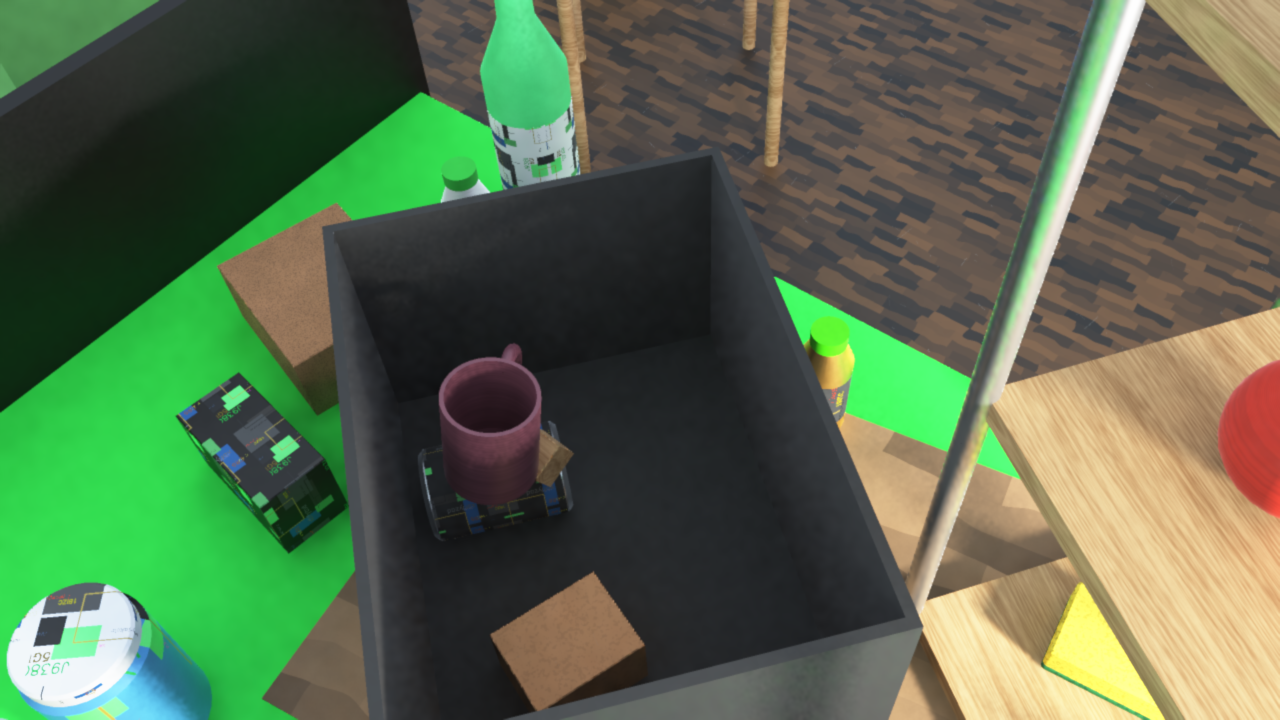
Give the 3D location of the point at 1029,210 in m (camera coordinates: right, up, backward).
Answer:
(0.174, 0.067, -0.499)

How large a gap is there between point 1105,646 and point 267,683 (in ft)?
1.991

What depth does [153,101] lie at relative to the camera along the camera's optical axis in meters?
0.975

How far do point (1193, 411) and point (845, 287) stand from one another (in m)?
1.474

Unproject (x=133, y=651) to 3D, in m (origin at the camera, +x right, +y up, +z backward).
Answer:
(-0.325, -0.187, -0.716)

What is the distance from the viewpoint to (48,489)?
3.115 ft

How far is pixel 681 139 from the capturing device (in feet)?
7.628

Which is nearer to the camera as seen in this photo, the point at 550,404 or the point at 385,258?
the point at 385,258

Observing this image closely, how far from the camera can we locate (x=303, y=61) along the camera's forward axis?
42.90 inches

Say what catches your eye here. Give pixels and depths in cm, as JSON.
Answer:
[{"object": "mug", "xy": [491, 409], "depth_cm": 80.9}]

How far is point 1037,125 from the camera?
2303 mm

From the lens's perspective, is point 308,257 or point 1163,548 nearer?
point 1163,548

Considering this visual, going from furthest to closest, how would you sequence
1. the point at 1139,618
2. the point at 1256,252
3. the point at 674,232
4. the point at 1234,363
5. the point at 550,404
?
1. the point at 1256,252
2. the point at 550,404
3. the point at 674,232
4. the point at 1234,363
5. the point at 1139,618

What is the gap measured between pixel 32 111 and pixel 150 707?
0.481m

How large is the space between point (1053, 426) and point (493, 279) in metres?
0.457

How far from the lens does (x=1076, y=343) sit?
1.959 m

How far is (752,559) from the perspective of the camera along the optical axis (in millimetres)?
875

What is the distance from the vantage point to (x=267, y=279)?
0.986m
